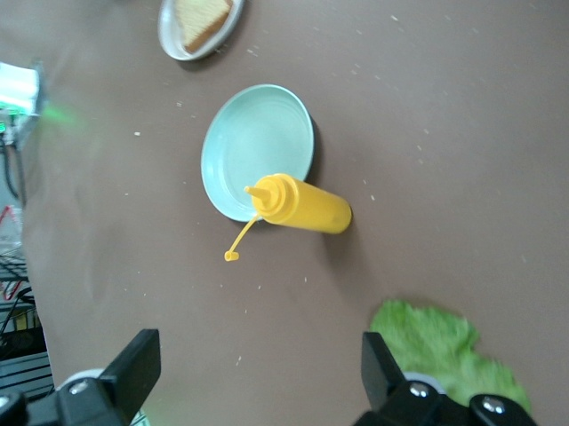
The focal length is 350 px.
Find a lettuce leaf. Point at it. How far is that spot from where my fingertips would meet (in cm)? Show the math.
Where the fingertips would meet: at (264, 339), depth ≈ 16.4 cm
Lettuce leaf: at (429, 341), depth ≈ 35.1 cm
Ahead = object depth − fingertip depth = 35.1 − 16.4 = 18.7 cm
Right of the fingertips ≈ 15.7 cm
Down from the fingertips ≈ 7.0 cm
Straight-line distance = √(ahead² + right² + down²) = √(18.7² + 15.7² + 7.0²) = 25.4 cm
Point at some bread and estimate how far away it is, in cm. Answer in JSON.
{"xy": [200, 18], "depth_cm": 59.3}
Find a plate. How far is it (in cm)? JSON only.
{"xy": [260, 137], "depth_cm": 51.1}
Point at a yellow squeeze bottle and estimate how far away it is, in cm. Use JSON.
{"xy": [285, 200], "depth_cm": 30.2}
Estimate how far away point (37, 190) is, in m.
0.907
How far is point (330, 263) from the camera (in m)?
0.434
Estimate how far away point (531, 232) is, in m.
0.325
